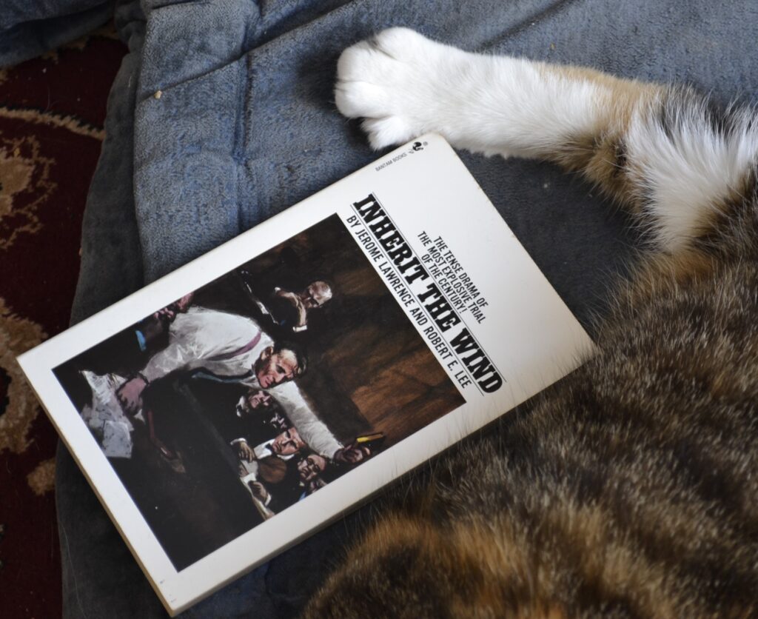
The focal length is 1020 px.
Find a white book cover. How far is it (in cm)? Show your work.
Position in the image: (301, 367)
Edge pixels: (92, 486), (519, 249)
Size in pixels = √((519 − 92)² + (486 − 249)²) = 488 px
Physical size ≈ 17.3 cm
Distance = focal length × physical size ÷ size in pixels = 1020 × 17.3 ÷ 488 = 36.2 cm
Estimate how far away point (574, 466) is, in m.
0.306
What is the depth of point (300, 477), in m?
0.353
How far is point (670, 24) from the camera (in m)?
0.392
